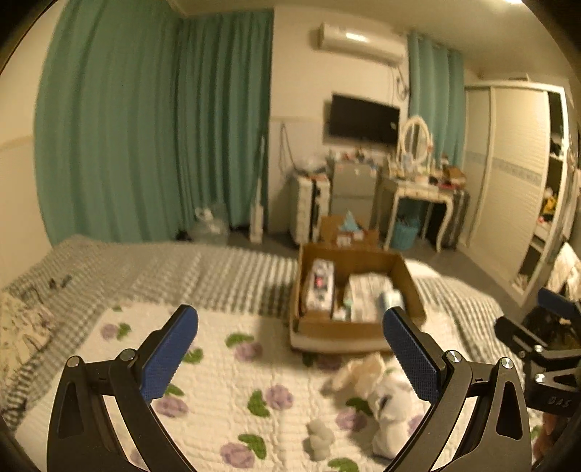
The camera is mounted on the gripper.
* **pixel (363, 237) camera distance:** 5.1 feet.
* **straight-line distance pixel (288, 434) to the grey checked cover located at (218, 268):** 1.2 feet.
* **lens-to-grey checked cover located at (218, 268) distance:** 1.6 feet.
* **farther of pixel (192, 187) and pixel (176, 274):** Pixel (192, 187).
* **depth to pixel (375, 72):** 5.3 feet.
